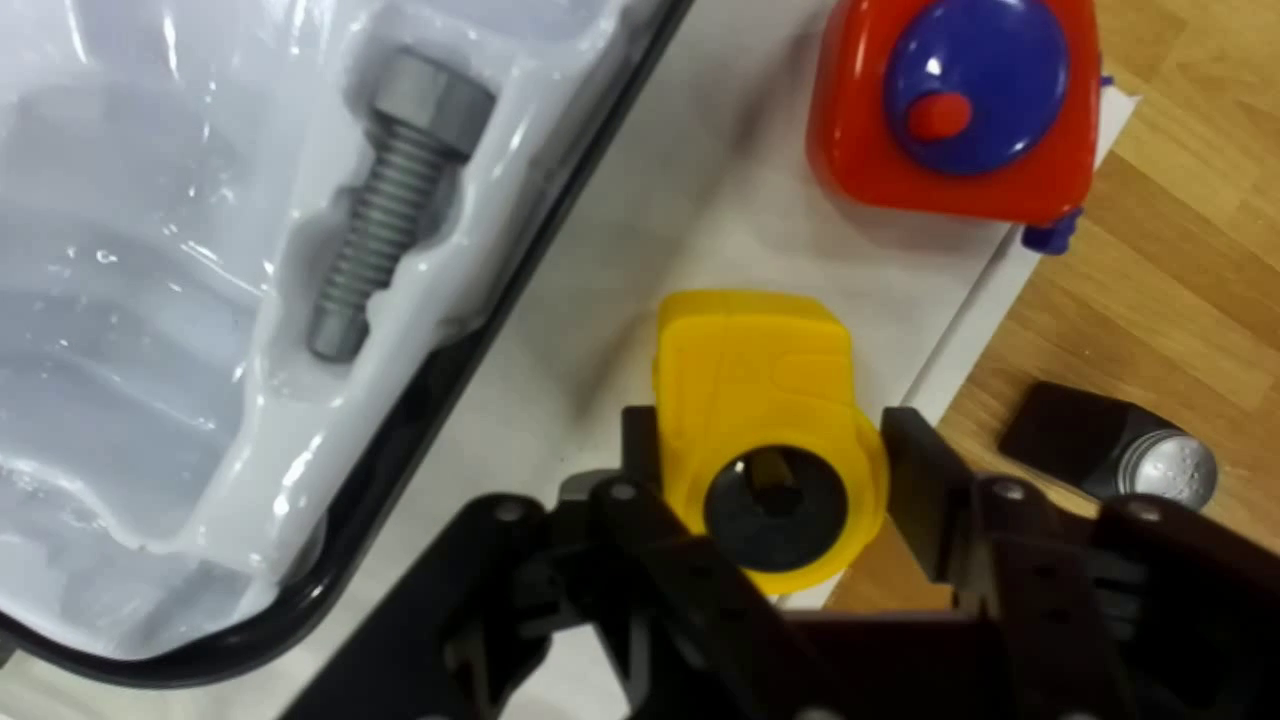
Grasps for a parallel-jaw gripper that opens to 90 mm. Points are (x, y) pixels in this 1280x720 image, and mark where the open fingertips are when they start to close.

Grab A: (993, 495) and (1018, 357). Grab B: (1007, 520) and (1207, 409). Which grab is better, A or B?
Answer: B

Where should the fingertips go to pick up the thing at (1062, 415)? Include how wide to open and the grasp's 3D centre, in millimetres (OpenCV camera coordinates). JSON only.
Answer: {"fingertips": [[1102, 498], [1125, 362]], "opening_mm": 52, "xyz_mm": [176, 25, 273]}

